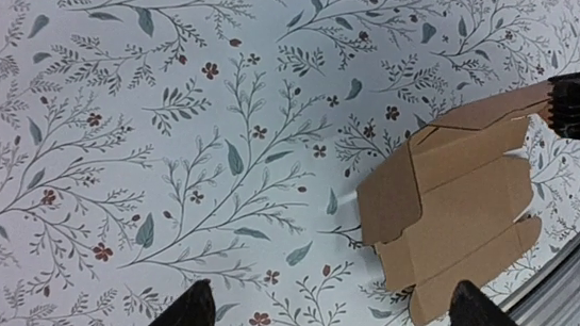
In the pointing direction, the distance still to close between the jaws and the cardboard at [440, 206] is 22.0 centimetres.
To line up with the cardboard at [440, 206], the gripper must shift right.
